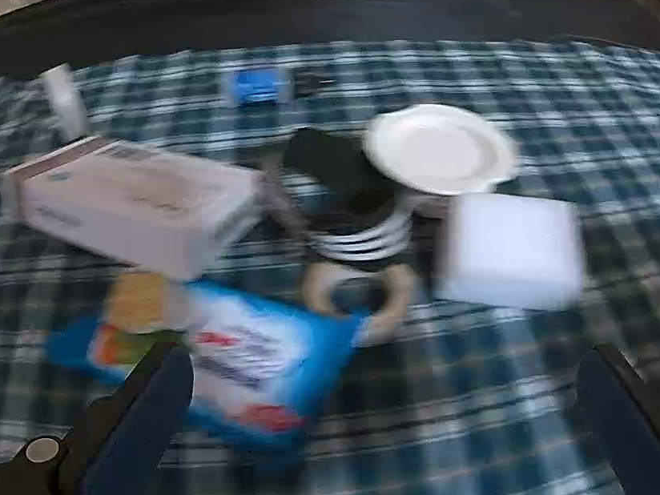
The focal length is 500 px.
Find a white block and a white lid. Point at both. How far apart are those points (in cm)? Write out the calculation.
White block: at (512, 250), depth ≈ 17.3 cm
White lid: at (436, 149), depth ≈ 21.9 cm
Offset in the image plane ≈ 4.7 cm
Depth offset = 21.9 - 17.3 = 4.6 cm
Straight-line distance = √(offset in the image plane² + depth offset²) = √(4.7² + 4.6²) = 6.6 cm
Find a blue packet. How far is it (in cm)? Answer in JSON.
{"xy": [267, 362], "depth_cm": 14.1}
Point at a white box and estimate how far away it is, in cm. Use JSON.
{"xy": [142, 207], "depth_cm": 15.8}
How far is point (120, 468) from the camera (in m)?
0.068
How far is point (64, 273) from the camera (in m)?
0.177
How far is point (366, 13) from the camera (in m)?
0.362
